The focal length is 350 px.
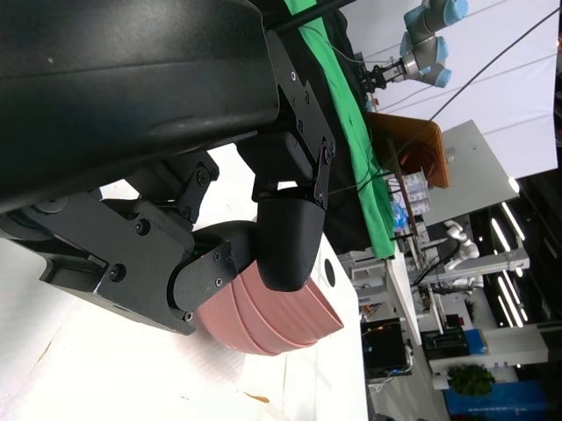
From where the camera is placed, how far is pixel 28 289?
0.179 meters

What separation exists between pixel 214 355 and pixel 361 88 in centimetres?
113.4

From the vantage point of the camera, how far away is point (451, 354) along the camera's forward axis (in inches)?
193.94

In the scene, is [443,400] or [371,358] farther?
[443,400]

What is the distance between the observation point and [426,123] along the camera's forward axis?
39.91 inches

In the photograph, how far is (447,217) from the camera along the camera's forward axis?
1.388m

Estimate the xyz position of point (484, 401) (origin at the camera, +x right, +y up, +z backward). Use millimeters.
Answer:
(2705, -2613, -4702)

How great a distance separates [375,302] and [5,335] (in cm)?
142.8

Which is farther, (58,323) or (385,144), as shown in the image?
(385,144)

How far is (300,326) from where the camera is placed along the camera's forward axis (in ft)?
0.829

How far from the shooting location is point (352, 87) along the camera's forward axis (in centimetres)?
106.4

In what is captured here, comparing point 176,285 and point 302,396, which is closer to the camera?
point 176,285

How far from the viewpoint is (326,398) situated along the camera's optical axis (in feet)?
1.681

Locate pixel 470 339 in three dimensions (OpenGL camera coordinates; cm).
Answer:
(258.6, -182.4, -484.8)

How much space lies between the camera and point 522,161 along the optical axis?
7.429ft

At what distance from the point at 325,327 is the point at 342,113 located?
661 millimetres

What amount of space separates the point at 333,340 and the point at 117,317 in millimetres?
468
